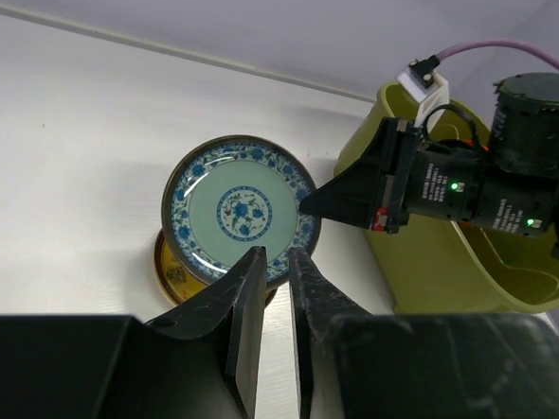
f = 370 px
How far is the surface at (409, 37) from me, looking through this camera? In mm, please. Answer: Approximately 766 millimeters.
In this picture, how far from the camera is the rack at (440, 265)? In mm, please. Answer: Approximately 450 millimeters.
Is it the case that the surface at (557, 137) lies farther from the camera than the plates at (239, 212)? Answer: No.
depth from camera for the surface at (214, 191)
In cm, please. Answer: Approximately 35.1 centimeters.
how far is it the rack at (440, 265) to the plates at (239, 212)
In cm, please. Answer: Approximately 26.3 centimeters.
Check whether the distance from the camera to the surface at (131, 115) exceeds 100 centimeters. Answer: No.
